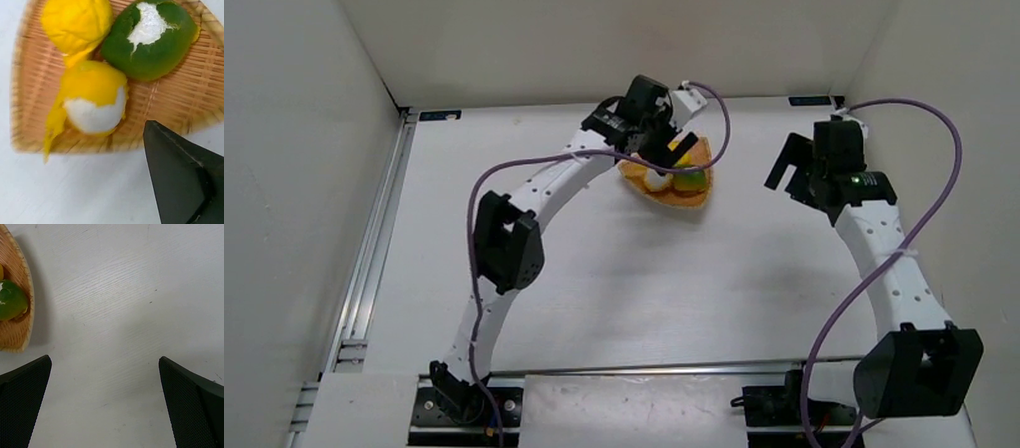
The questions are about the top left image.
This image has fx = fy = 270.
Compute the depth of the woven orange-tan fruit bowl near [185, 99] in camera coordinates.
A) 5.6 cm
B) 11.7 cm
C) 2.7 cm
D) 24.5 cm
D
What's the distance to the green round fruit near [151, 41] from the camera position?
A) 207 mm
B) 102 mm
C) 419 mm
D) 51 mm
A
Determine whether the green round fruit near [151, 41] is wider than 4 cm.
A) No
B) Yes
B
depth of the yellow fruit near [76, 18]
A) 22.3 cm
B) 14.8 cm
A
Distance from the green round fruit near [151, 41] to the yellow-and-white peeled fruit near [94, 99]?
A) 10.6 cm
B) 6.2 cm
B
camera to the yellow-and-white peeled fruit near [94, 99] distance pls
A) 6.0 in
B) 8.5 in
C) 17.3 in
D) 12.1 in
B
